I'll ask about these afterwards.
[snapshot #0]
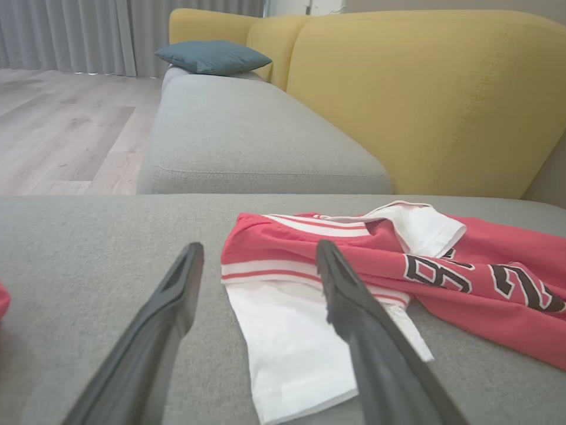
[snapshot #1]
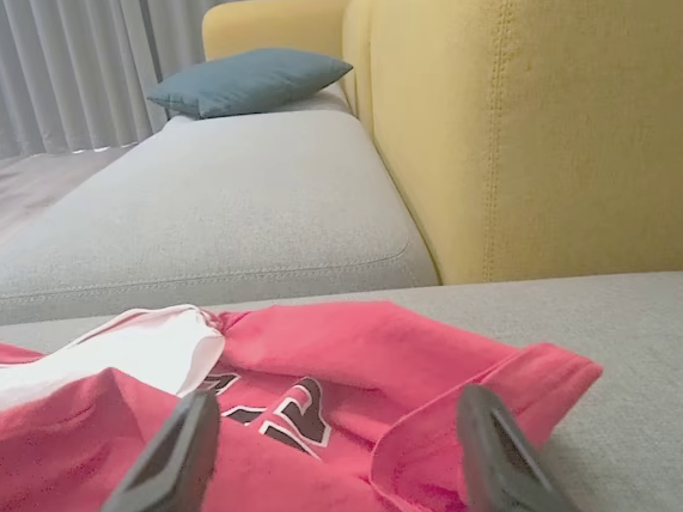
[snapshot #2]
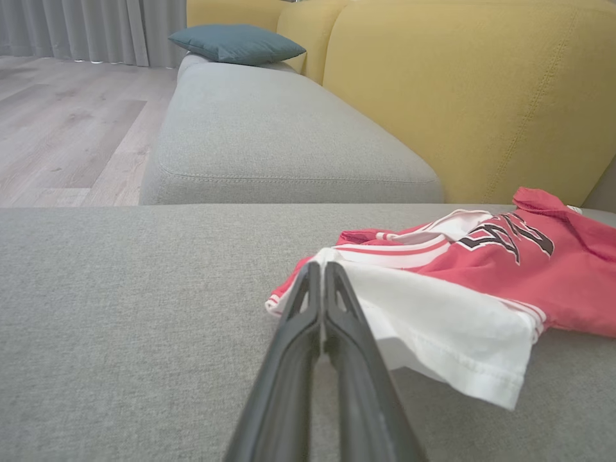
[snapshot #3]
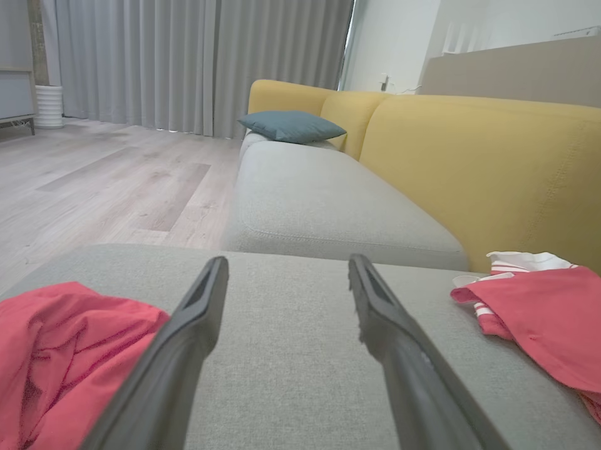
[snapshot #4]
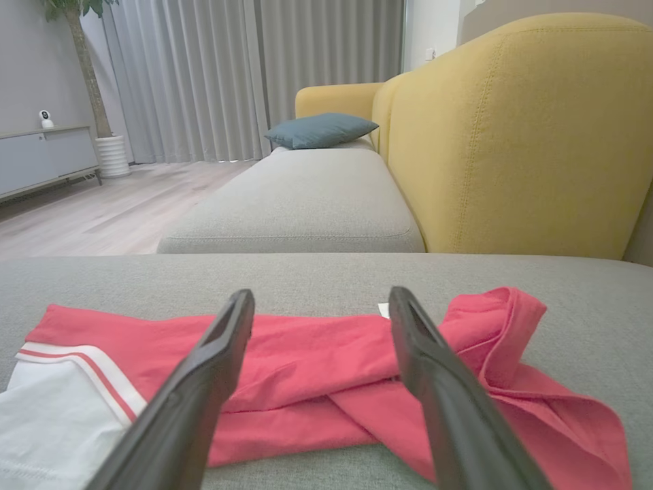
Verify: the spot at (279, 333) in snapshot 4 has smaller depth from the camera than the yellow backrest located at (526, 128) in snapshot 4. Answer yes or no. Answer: yes
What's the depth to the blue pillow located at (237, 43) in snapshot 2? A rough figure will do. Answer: The depth is 139 cm.
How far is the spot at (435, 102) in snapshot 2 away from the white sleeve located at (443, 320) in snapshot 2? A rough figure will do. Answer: Roughly 70 cm in a straight line.
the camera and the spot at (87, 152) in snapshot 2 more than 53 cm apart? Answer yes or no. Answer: yes
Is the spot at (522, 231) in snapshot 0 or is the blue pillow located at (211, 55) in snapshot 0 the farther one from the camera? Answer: Farther: the blue pillow located at (211, 55) in snapshot 0
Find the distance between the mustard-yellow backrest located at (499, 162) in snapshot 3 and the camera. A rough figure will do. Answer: Maybe 72 cm.
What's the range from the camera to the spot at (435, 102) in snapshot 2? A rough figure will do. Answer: It's roughly 70 cm from the lens.
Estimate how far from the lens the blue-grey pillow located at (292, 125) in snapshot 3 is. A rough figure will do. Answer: The blue-grey pillow located at (292, 125) in snapshot 3 sits about 168 cm away.
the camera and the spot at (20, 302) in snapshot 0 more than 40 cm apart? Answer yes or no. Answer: no
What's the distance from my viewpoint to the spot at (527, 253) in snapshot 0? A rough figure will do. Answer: About 31 cm.
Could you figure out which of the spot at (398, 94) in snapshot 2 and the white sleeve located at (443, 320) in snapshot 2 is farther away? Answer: The spot at (398, 94) in snapshot 2, by depth.
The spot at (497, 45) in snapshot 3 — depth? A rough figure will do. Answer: Looks like 157 cm.
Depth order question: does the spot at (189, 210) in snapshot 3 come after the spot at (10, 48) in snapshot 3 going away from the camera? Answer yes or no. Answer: no
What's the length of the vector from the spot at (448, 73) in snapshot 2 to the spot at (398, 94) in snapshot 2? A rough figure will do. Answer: 19 cm
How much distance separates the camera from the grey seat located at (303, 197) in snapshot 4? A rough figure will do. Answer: Somewhere near 77 cm.
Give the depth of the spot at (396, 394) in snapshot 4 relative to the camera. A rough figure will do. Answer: It's 20 cm away.
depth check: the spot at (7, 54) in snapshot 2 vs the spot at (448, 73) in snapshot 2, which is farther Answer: It would be the spot at (7, 54) in snapshot 2.
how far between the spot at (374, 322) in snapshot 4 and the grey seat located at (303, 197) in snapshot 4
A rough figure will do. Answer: My estimate is 54 cm.
